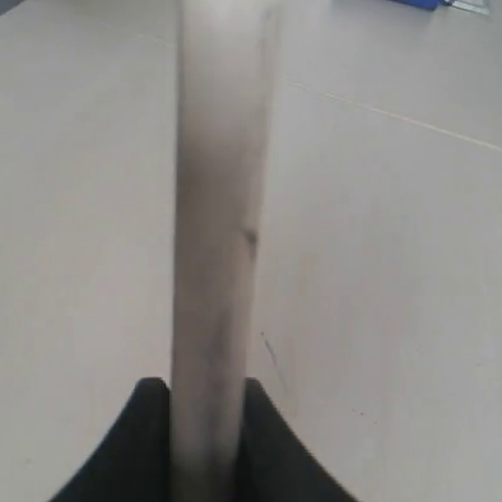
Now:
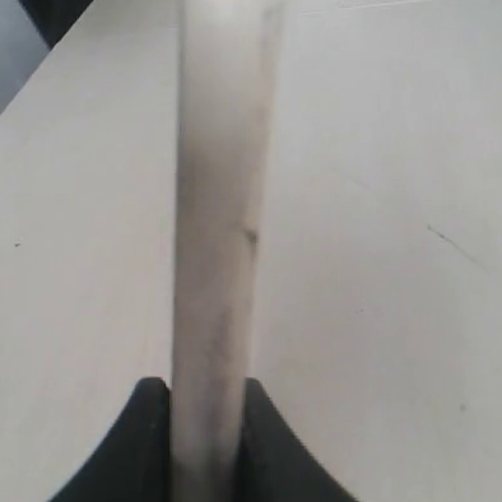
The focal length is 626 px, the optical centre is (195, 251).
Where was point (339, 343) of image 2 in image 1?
hidden
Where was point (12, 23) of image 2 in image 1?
out of view
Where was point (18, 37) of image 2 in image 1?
out of view
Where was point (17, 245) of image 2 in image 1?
out of view
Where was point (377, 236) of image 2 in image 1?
hidden
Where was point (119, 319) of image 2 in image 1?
out of view
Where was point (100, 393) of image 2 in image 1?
out of view
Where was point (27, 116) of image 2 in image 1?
out of view
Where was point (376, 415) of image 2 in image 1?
out of view
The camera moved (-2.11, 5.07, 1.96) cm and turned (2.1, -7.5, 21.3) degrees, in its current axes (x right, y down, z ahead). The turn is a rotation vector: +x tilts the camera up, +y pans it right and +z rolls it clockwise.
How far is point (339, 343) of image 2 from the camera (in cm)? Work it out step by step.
In image 1: hidden, so can't triangulate
Depth by eye ≈ 30.0 cm
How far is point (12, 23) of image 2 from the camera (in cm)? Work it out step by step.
In image 1: out of view, so can't triangulate
Depth by eye ≈ 127.5 cm
